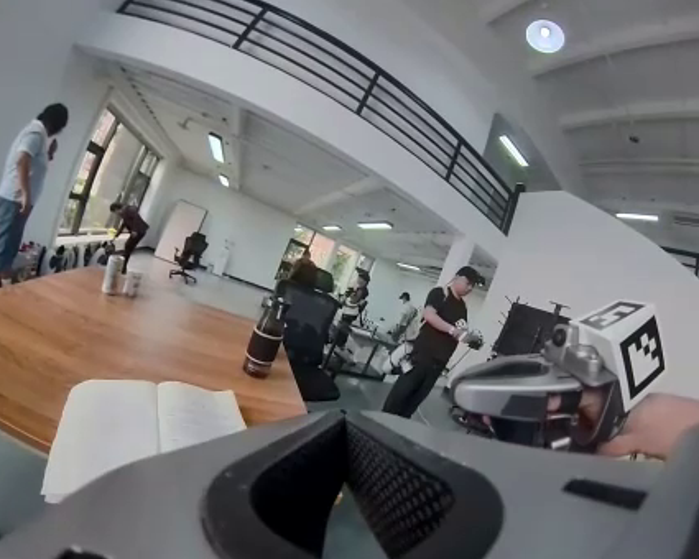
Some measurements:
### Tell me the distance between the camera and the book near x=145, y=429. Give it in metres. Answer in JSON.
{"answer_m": 0.29}

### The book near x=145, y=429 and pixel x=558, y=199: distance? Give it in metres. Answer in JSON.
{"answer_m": 4.88}

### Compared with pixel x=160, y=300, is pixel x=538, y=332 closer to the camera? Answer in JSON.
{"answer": false}

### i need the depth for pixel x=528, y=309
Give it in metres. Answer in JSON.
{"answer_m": 2.78}

